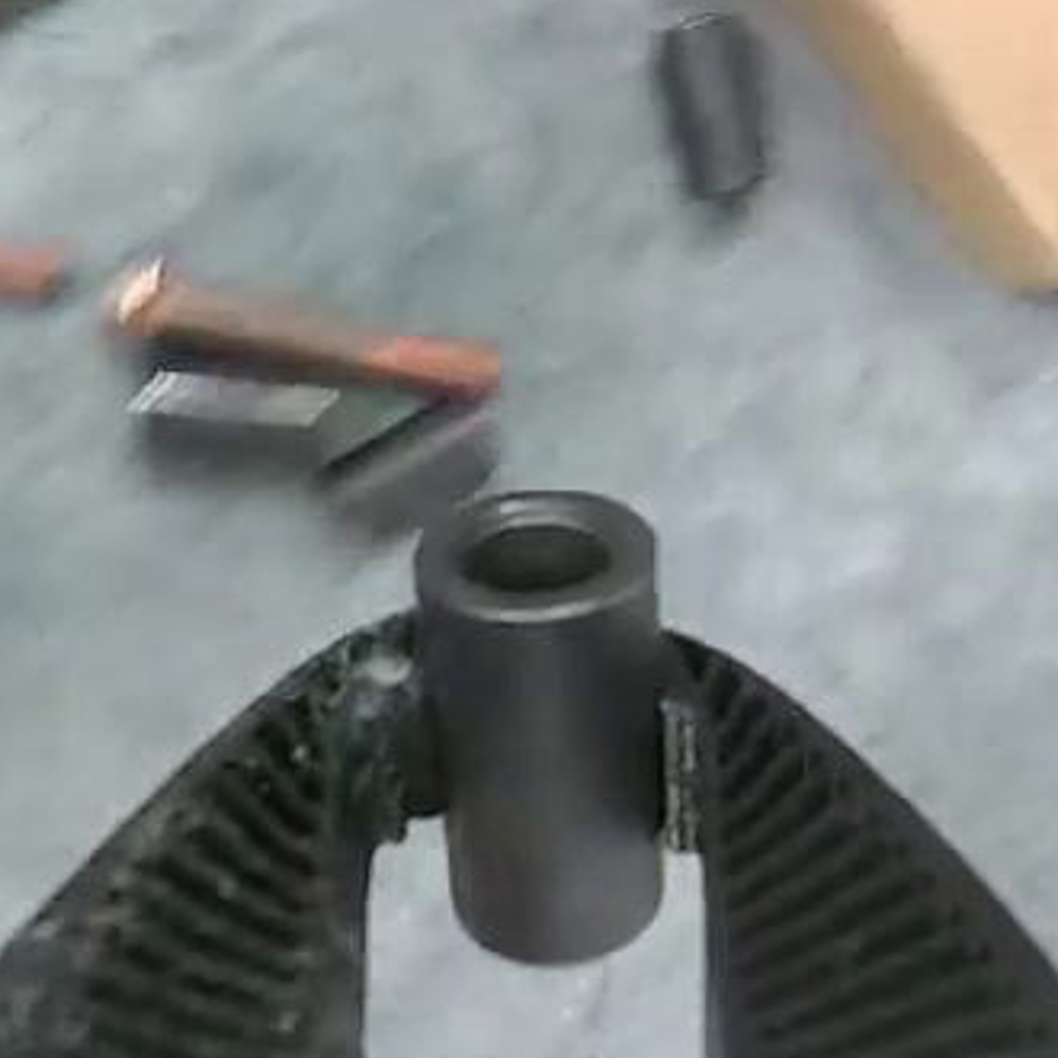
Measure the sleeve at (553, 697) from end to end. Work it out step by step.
Real size ≈ 4.2 cm
Edges: (522, 492), (592, 955)
Size in pixels = √((592 − 522)² + (955 − 492)²) = 468 px
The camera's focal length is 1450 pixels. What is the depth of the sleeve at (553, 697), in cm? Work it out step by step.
Distance from the camera = focal length × real size ÷ size in pixels = 1450 × 4.2 ÷ 468 = 13.0 cm
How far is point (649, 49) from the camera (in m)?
0.303
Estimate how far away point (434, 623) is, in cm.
11.8
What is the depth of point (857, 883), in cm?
9.9
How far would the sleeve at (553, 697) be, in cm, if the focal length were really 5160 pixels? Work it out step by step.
Distance from the camera = focal length × real size ÷ size in pixels = 5160 × 4.2 ÷ 468 = 46.3 cm
